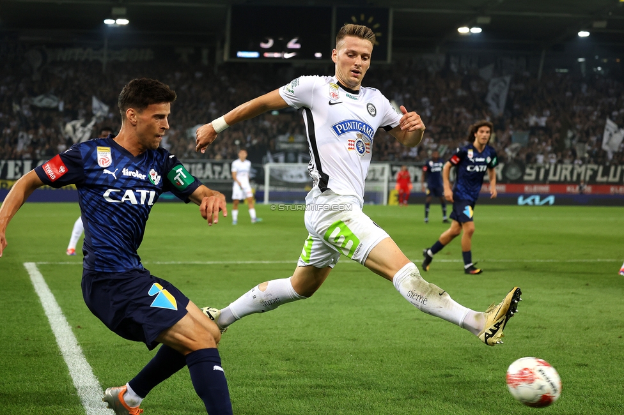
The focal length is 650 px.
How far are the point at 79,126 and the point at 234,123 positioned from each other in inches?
1194

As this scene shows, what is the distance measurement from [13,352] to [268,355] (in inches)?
80.0

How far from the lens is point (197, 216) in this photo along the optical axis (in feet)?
70.0

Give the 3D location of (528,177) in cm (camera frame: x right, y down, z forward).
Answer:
(1058, -148, 3173)

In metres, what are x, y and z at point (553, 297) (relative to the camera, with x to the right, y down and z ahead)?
(2.92, 1.09, 7.84)

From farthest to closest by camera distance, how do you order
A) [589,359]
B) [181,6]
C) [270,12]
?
[181,6], [270,12], [589,359]

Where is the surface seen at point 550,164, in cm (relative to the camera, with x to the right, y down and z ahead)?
(1172, -212, 3184)

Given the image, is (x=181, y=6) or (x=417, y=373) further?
(x=181, y=6)

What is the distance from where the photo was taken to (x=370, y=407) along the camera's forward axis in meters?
3.99

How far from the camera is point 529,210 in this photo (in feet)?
89.6

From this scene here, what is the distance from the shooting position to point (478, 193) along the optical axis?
1014 cm

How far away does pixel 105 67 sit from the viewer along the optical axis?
35406mm

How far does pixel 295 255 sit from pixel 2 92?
2728 centimetres

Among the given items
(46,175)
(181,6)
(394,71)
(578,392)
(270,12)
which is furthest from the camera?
(394,71)

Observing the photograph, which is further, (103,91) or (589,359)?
(103,91)

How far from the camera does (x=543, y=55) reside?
39281 mm

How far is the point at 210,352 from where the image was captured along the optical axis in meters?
3.30

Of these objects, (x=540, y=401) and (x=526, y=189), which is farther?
(x=526, y=189)

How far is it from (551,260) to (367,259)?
27.2 feet

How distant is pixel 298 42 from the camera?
24547mm

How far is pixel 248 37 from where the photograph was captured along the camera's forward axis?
24766 mm

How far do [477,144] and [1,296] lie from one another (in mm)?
7057

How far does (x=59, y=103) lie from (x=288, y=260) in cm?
2655
